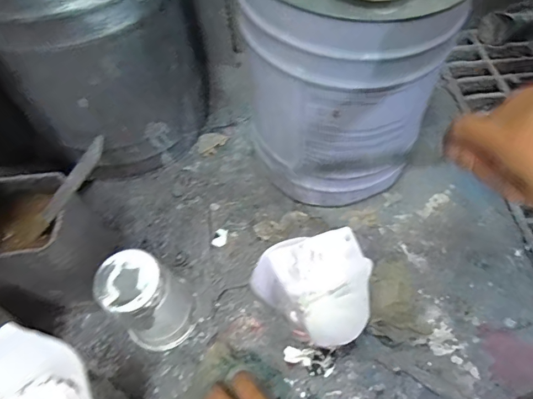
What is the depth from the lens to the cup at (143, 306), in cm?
49.0
